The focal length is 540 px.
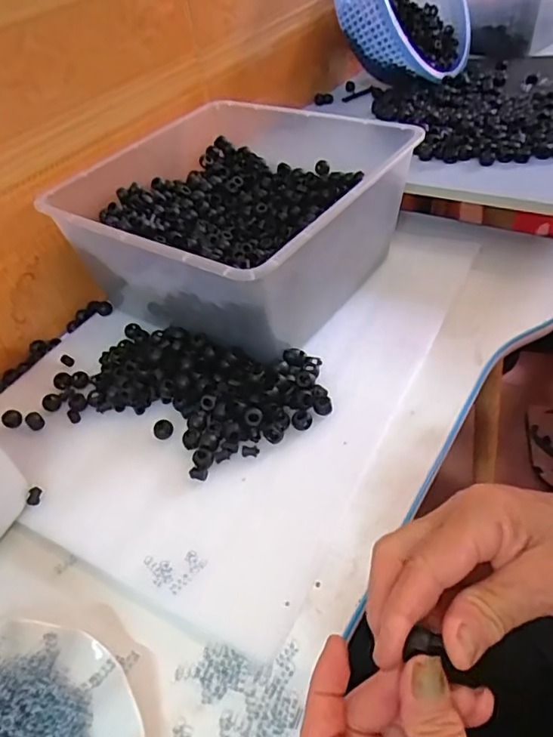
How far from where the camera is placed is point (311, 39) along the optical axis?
2.956 ft

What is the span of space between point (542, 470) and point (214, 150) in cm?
93.1

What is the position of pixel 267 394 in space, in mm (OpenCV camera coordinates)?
(-8, 23, 478)

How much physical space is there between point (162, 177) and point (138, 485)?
0.39m

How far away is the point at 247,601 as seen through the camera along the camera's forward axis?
1.226 ft

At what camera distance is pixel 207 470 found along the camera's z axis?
45.0 cm

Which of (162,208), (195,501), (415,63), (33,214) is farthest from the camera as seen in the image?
(415,63)

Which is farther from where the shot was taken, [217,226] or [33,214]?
[217,226]

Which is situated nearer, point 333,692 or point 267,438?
point 333,692

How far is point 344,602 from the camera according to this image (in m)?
0.38

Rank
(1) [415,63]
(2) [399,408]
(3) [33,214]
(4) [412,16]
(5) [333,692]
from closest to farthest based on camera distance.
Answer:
1. (5) [333,692]
2. (2) [399,408]
3. (3) [33,214]
4. (1) [415,63]
5. (4) [412,16]

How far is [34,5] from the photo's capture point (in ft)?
1.60

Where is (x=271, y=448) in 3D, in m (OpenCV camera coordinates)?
(-0.004, 0.068, 0.458)

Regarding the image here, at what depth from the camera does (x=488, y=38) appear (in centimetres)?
94.9

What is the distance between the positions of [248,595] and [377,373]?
0.24 meters

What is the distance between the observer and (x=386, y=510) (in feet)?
1.34

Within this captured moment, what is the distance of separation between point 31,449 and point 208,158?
429 millimetres

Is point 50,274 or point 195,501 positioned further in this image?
point 50,274

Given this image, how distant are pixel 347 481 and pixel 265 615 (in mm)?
120

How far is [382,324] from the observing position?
0.56 m

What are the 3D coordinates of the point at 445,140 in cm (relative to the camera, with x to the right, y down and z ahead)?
(21.7, -29.2, 68.7)

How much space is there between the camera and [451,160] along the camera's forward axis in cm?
68.5

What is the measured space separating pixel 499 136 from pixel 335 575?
0.59m
